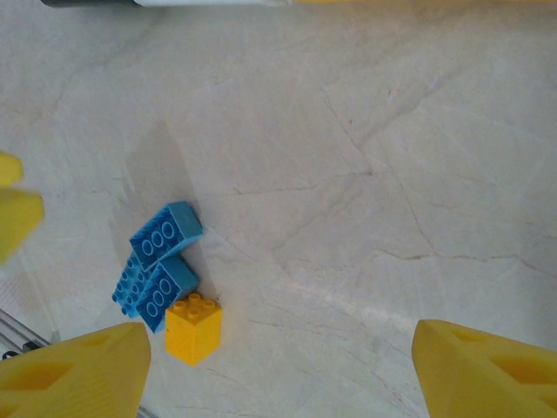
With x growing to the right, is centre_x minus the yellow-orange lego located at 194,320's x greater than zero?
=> yes
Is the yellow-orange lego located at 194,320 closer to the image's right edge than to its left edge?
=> no
